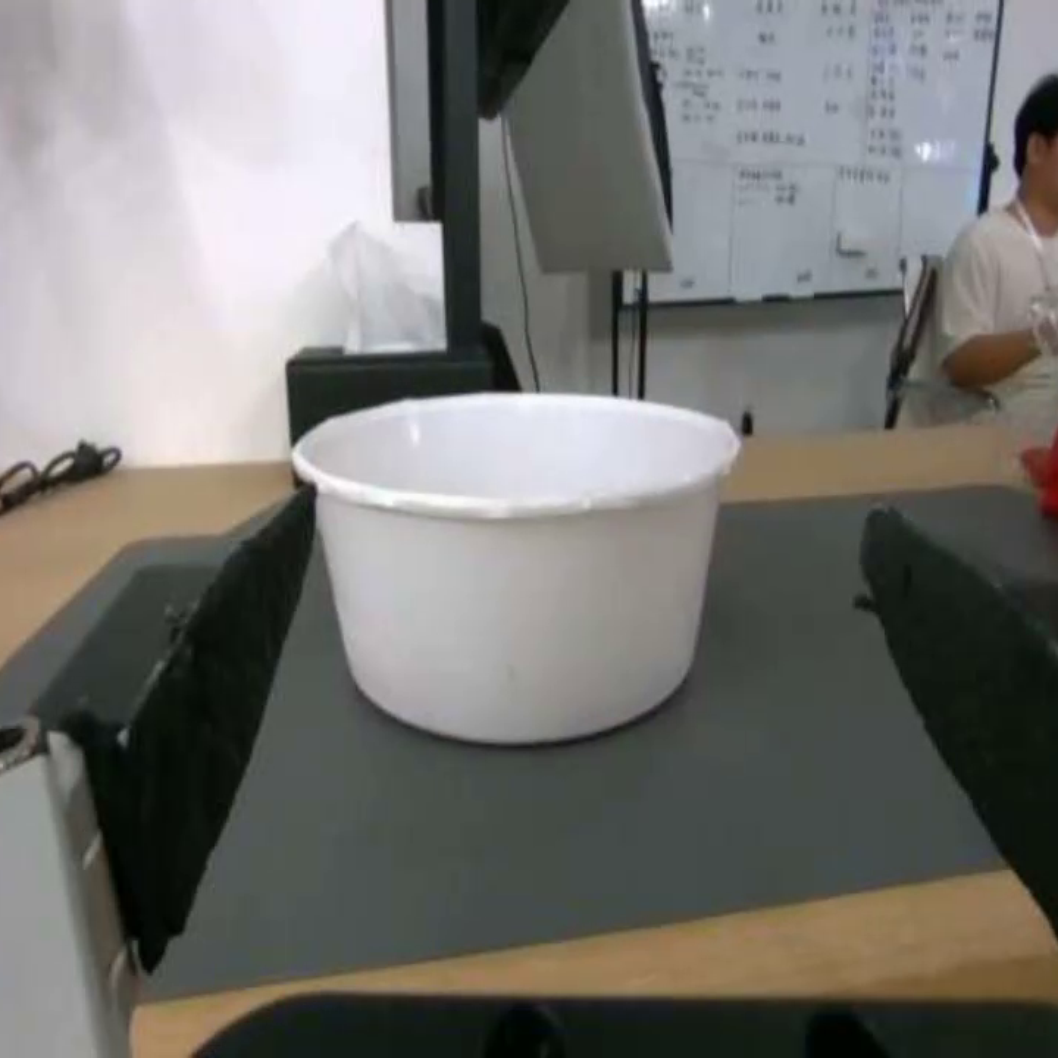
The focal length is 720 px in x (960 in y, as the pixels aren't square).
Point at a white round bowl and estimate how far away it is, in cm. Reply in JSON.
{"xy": [519, 541], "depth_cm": 29.5}
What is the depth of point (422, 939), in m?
0.238
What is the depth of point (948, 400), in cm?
203.9
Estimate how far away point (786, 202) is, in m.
2.953
